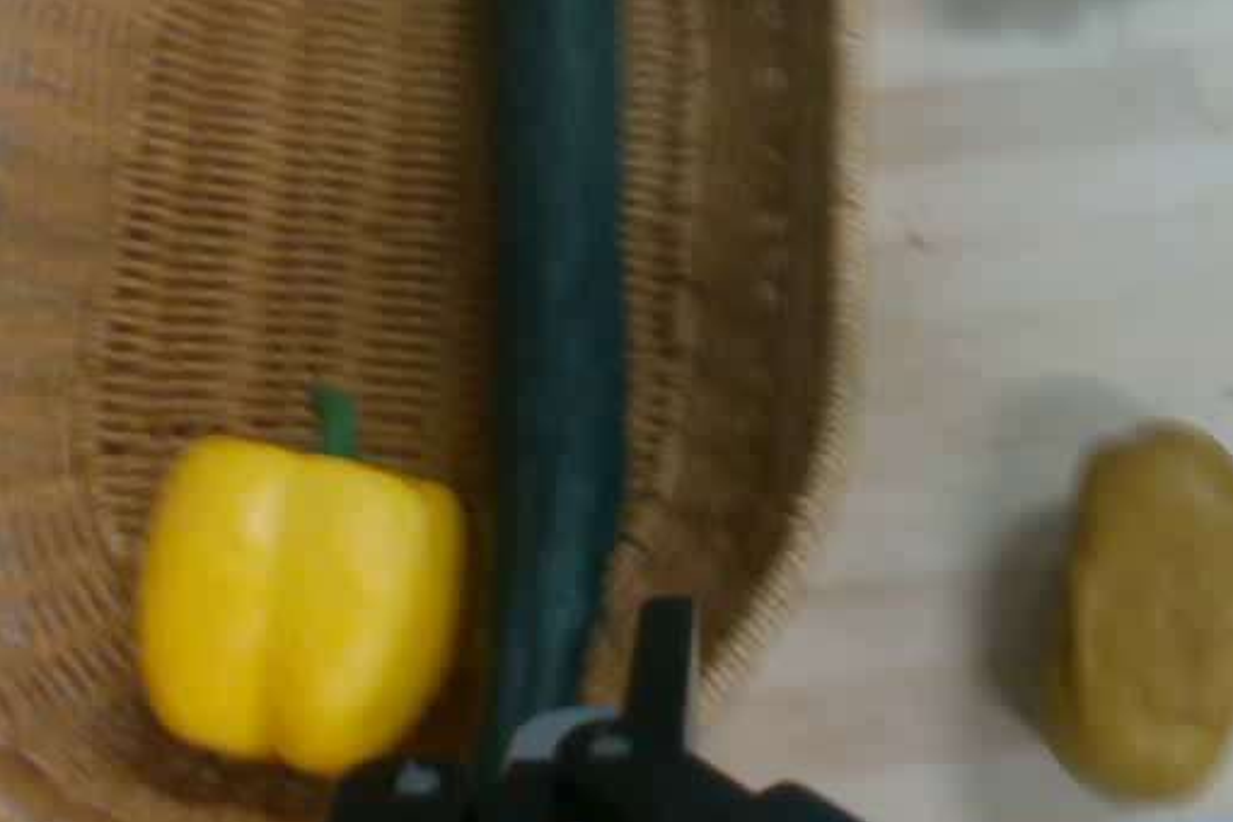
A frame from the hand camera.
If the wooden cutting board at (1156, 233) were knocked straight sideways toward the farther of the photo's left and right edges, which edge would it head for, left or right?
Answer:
left
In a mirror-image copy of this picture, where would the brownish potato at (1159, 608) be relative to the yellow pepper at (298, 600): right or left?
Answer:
left
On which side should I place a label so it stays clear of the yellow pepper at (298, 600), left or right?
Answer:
right
